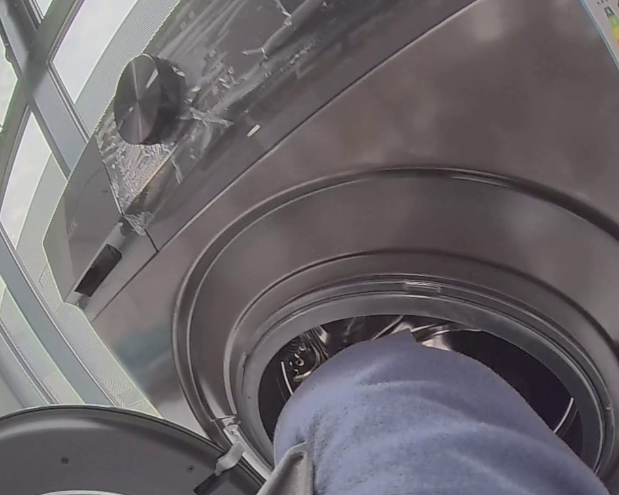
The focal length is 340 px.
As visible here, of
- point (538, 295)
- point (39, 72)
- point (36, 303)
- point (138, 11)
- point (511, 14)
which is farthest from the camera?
point (36, 303)

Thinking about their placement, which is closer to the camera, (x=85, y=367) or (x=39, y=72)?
(x=39, y=72)

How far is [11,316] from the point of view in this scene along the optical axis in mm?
2332

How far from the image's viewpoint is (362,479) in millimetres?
64

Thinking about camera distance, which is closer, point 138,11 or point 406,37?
point 406,37

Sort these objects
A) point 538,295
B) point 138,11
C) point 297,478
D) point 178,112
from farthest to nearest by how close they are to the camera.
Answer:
1. point 138,11
2. point 178,112
3. point 538,295
4. point 297,478

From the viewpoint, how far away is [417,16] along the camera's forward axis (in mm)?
135

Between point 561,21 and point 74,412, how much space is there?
1.538ft

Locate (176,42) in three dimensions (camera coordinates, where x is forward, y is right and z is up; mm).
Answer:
(189, -84, 130)

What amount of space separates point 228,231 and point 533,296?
0.20 metres

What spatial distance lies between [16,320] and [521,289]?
3.43m

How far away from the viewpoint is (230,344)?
0.930ft

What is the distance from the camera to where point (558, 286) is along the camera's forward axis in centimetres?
16.1

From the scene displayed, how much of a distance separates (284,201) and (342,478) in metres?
0.16

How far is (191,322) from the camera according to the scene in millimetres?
287

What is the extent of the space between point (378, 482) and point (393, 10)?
0.588 feet

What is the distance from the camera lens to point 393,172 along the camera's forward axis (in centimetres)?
17.1

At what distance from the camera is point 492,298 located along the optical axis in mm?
175

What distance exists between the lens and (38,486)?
0.762 feet

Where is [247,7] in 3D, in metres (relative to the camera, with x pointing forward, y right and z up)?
(0.160, -0.034, 0.129)

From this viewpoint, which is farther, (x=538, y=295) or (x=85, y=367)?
(x=85, y=367)

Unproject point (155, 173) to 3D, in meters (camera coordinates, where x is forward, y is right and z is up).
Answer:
(0.223, -0.106, 0.052)

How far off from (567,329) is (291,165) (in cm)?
18.9
